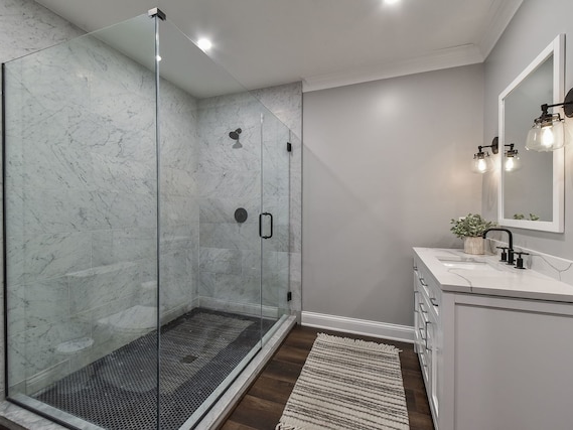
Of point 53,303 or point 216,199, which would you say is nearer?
point 53,303

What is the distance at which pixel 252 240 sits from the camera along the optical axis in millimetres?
2564

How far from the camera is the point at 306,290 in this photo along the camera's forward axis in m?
2.86

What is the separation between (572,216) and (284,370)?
77.6 inches

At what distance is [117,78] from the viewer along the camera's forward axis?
1.98m

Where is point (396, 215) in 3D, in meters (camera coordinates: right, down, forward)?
(1.06, 0.00, 2.54)

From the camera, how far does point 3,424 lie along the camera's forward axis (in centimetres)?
141

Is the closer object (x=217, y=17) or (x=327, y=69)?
(x=217, y=17)

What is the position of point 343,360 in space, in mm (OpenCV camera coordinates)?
(472, 1204, 2174)

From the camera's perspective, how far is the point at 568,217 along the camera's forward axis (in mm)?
1268

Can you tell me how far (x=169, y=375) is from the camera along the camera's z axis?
5.82 ft

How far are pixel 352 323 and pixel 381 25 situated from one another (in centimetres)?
262

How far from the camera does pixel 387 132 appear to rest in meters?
2.56

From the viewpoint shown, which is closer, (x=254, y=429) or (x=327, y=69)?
(x=254, y=429)

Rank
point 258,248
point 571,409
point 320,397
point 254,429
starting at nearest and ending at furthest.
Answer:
point 571,409, point 254,429, point 320,397, point 258,248

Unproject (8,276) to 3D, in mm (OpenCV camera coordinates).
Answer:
(-1687, 372, 1531)

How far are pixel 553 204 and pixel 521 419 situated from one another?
1010 mm

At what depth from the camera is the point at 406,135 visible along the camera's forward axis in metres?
2.51

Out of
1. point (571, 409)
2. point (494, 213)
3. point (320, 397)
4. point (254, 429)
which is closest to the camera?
point (571, 409)

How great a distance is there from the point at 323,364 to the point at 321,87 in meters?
2.63

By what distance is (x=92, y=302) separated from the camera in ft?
6.03

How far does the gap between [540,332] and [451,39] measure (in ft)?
7.19

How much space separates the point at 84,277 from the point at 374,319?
252 centimetres
